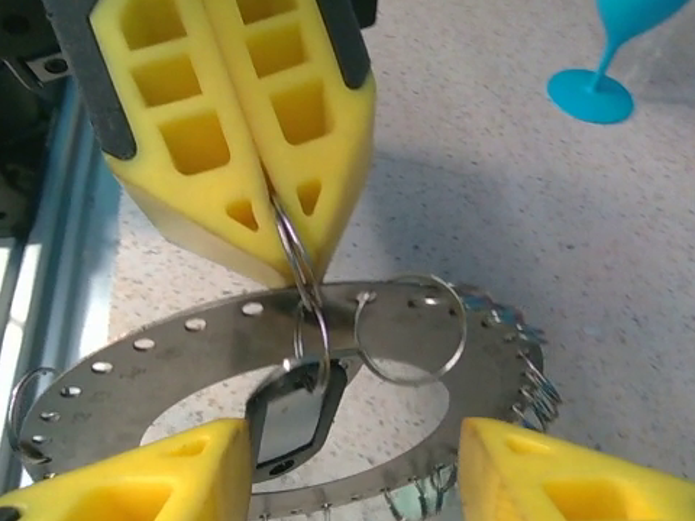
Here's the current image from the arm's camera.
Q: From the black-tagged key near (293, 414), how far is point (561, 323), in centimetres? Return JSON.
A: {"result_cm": 25.7}
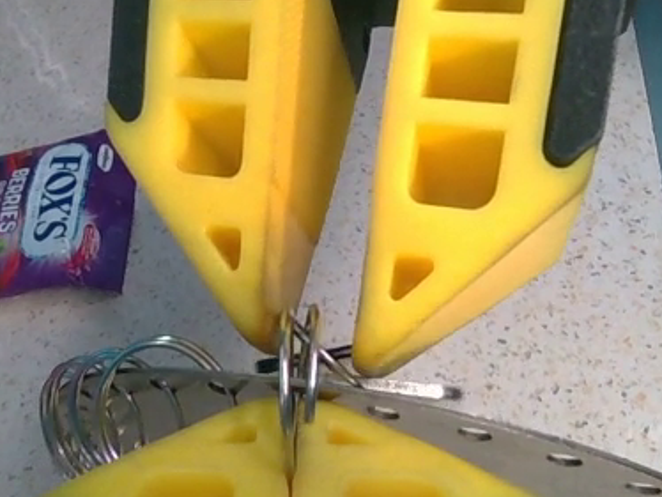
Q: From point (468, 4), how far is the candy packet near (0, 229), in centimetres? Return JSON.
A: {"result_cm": 37.2}
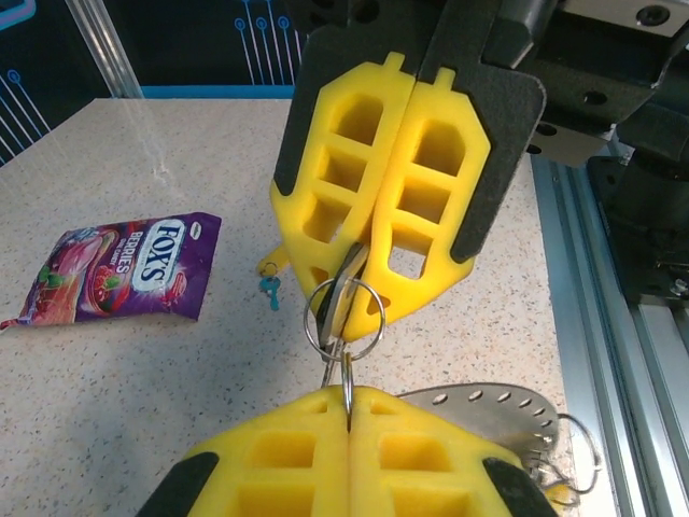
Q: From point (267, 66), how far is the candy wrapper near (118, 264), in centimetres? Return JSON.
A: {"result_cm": 46.4}
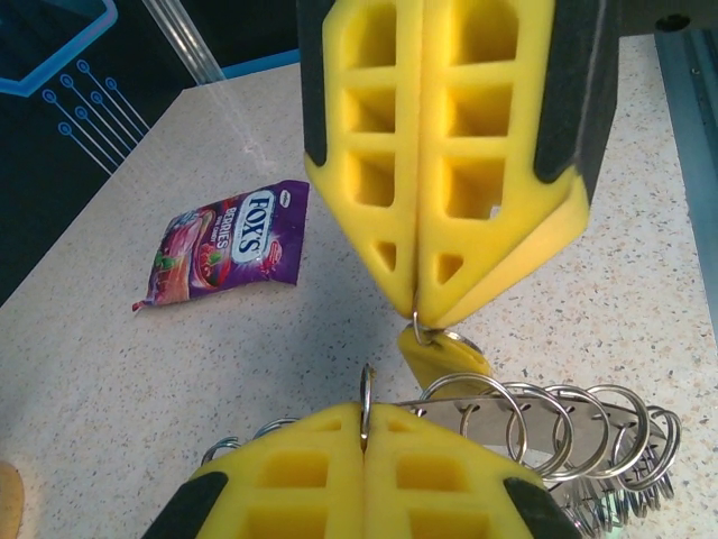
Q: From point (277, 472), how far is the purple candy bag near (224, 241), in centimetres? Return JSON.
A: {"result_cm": 35.0}
